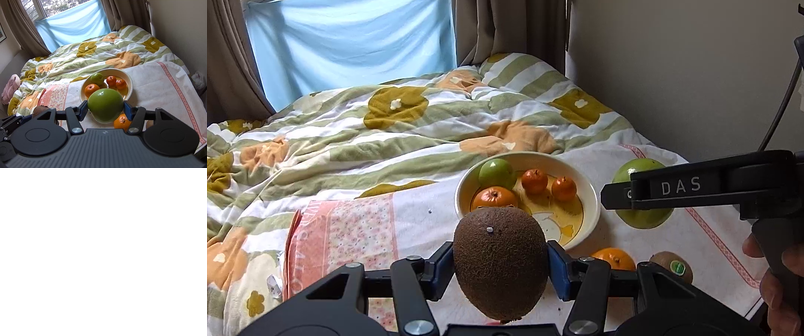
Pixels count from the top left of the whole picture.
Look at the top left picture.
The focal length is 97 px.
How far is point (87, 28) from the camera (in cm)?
138.9
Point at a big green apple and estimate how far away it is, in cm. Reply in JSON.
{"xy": [105, 104], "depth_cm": 11.4}
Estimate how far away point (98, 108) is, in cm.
11.5
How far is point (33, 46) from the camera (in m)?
1.258
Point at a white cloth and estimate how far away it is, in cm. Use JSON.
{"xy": [155, 84], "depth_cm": 33.4}
